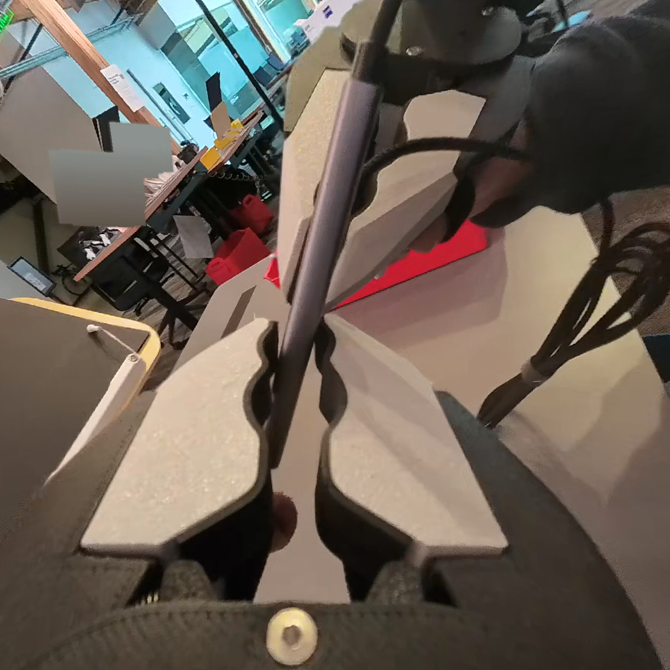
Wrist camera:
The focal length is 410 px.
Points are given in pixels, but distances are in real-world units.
point (628, 536) to point (127, 433) straight line ... 0.286 meters
camera range to point (574, 585) ... 0.060 meters
depth separation point (541, 489) to point (530, 0) ... 1.994 meters
point (161, 407) camera range ... 0.085 meters
distance camera to point (127, 433) ... 0.078 meters
measured depth of point (628, 536) ... 0.248 meters
estimated 3D distance, point (574, 585) to point (541, 489) ... 0.017 meters
point (478, 182) z-depth ... 0.214 meters
